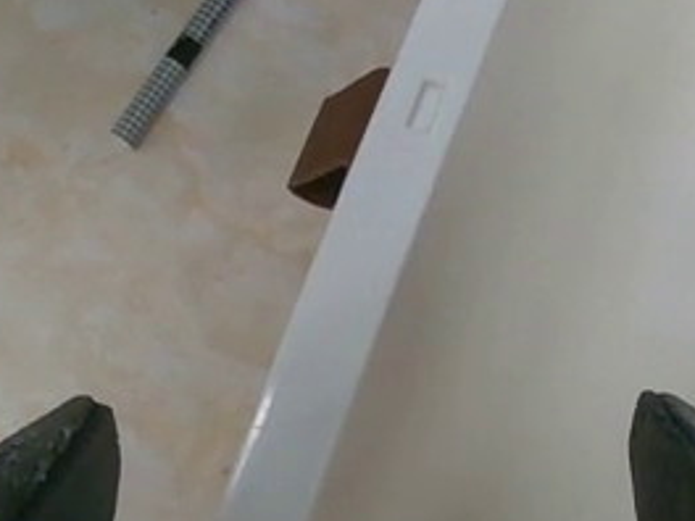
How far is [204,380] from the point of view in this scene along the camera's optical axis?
40.0 cm

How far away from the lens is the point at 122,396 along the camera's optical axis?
396 millimetres

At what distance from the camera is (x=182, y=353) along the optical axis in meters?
0.401

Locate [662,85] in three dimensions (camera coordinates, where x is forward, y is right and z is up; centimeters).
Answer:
(26.4, 7.4, 4.1)

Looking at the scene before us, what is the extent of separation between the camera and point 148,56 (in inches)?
16.58

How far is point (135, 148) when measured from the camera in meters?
0.413

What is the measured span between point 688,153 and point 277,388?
13.0 centimetres

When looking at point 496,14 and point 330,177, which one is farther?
point 330,177

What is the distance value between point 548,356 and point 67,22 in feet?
0.823

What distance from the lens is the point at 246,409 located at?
400mm

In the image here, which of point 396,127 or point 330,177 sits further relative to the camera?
point 330,177

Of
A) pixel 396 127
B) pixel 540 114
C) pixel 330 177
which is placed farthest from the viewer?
pixel 540 114

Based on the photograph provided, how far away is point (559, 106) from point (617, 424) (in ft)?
0.241

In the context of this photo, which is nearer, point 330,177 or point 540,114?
point 330,177

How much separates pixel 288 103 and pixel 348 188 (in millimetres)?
243

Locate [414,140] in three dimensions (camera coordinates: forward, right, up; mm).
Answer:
(188, 11, 20)

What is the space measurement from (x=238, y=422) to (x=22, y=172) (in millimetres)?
117

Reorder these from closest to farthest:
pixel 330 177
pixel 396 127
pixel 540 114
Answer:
pixel 396 127 → pixel 330 177 → pixel 540 114

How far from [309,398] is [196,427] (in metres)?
0.227

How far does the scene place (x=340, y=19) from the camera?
0.431 metres

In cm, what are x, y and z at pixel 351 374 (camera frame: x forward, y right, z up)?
(17.8, 0.1, -1.8)

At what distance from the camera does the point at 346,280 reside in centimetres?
18.2

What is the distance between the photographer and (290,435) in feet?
0.576
